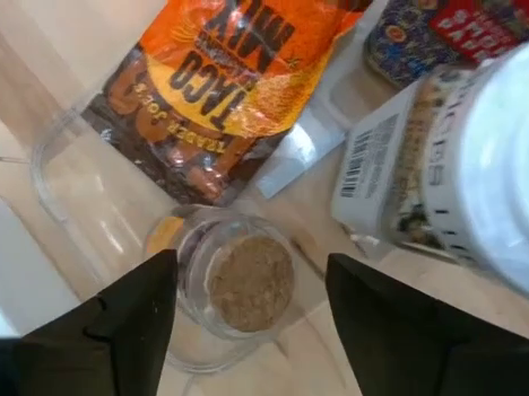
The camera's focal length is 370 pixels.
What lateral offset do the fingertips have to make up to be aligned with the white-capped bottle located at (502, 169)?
Probably 3.1 centimeters right.
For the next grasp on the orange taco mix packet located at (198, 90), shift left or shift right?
The answer is left.
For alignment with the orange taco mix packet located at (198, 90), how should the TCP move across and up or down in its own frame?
The gripper should go 2.0 centimeters left and 4.6 centimeters up.
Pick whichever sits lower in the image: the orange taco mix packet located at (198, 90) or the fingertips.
In the image, the fingertips appear lower than the orange taco mix packet located at (198, 90).
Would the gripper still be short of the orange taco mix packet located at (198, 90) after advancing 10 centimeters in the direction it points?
No.
